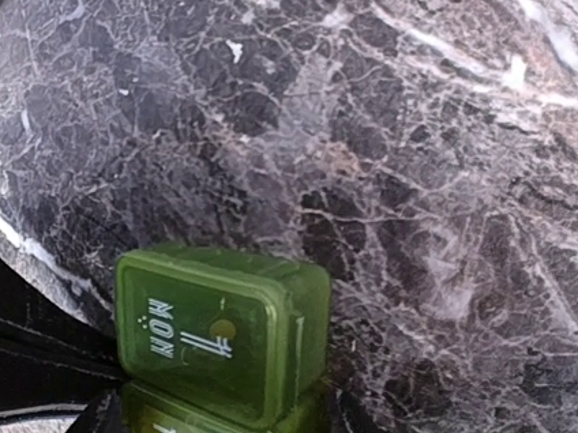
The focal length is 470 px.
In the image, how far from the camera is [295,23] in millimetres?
98

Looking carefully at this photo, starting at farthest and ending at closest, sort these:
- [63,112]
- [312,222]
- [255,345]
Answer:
1. [63,112]
2. [312,222]
3. [255,345]

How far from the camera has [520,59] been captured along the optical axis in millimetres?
81

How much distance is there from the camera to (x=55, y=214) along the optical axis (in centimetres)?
13.2

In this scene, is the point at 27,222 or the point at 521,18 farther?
the point at 27,222

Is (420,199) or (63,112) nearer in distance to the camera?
(420,199)

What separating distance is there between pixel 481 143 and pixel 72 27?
0.390 feet

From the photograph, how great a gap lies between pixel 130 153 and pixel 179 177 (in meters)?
0.02

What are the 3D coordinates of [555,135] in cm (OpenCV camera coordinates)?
(5.2, -1.4, 8.0)

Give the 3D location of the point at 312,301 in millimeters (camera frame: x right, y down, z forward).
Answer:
(5, 16, 87)

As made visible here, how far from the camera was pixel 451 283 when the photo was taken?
0.09 meters

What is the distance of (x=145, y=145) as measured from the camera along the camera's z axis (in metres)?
0.12

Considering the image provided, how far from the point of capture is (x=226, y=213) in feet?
0.35

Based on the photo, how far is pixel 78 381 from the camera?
0.09 metres

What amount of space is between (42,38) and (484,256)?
0.14 m

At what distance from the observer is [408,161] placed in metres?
0.09

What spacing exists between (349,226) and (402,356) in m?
0.03

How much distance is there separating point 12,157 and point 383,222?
0.404 ft

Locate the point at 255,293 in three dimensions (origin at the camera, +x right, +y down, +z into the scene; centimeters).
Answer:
(-0.5, 1.3, 7.7)

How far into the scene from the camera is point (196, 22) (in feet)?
0.35

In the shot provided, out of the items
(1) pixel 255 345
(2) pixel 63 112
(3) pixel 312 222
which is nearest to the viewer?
(1) pixel 255 345

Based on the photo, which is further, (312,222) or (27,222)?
(27,222)

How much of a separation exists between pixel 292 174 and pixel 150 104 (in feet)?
0.14
